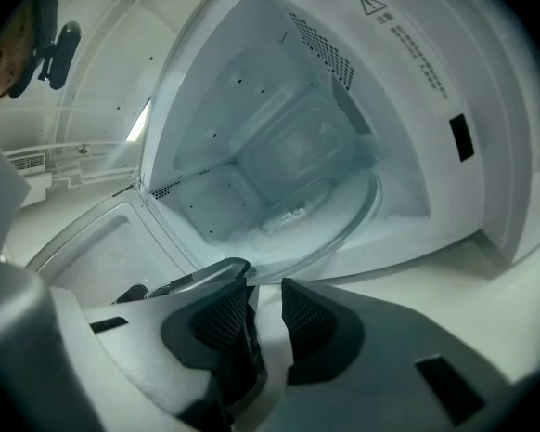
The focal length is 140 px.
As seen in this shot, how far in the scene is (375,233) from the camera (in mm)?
82

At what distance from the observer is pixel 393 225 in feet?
0.24

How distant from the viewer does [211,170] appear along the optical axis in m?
0.30

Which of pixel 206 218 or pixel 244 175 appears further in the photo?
pixel 244 175

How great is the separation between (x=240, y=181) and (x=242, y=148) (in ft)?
0.30

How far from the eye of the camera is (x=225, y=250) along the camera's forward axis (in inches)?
10.19

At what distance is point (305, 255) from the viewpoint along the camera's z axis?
0.359ft

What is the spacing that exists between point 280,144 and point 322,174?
122 mm

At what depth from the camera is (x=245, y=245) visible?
0.23 m

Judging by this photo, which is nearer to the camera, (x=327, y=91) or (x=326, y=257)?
(x=326, y=257)

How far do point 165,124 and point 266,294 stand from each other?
0.22 metres

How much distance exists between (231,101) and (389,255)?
254mm

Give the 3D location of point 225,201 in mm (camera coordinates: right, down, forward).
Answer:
(-109, -36, 327)

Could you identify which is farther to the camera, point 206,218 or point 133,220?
point 206,218

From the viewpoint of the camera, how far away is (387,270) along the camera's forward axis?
9.6cm

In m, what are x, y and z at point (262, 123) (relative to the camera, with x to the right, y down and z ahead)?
(-0.016, -0.203, 0.272)

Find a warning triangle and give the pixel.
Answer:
(371, 4)

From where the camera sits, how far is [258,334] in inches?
4.74

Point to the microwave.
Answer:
[494, 156]
